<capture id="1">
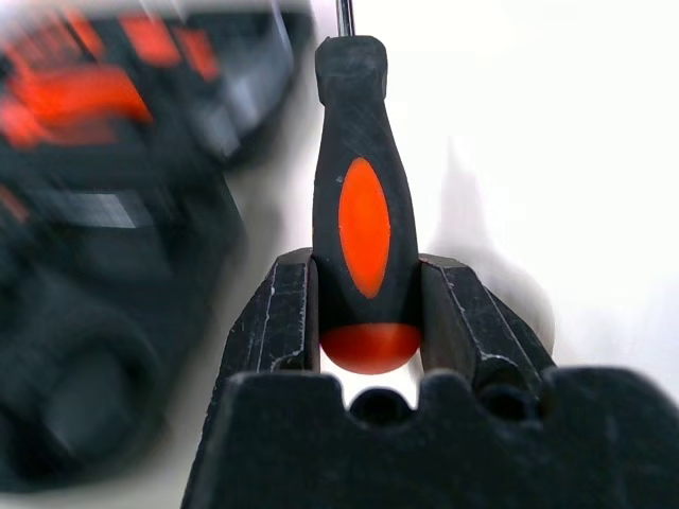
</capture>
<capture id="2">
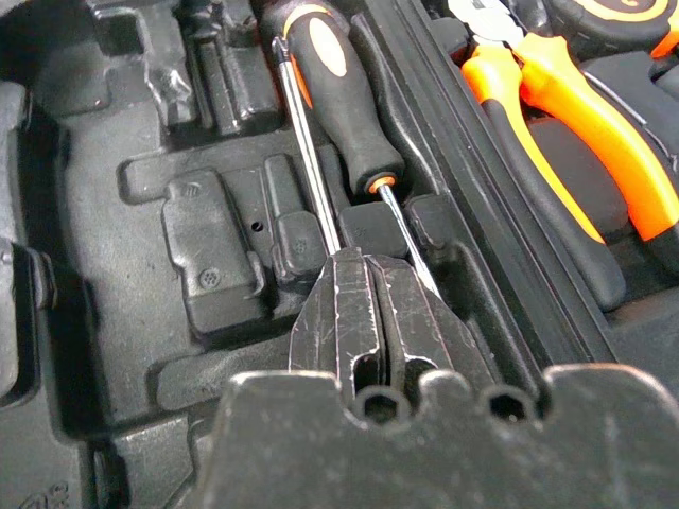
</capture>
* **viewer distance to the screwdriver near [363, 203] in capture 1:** 92mm.
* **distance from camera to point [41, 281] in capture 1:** 177mm.
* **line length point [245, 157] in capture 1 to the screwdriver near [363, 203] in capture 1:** 127mm.
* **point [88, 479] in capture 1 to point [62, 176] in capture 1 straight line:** 139mm.
